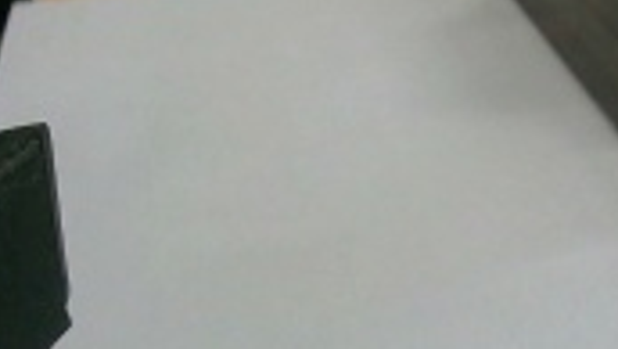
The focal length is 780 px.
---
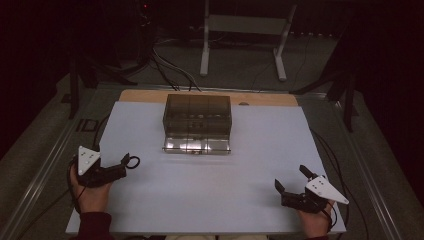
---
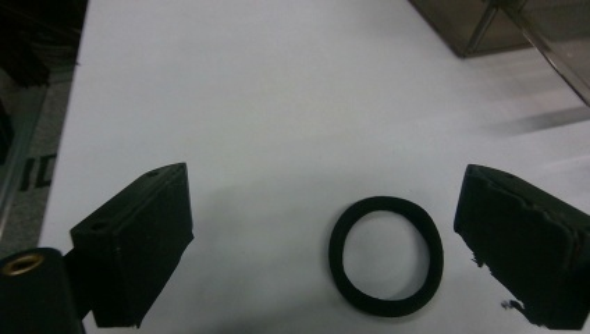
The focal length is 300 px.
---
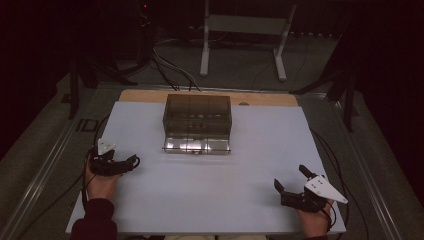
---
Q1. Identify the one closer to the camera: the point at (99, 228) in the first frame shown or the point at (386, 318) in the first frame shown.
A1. The point at (386, 318) in the first frame shown

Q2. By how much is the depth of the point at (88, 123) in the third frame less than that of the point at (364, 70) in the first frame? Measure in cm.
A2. 17 cm

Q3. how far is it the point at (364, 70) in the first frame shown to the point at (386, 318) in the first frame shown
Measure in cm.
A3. Approx. 13 cm

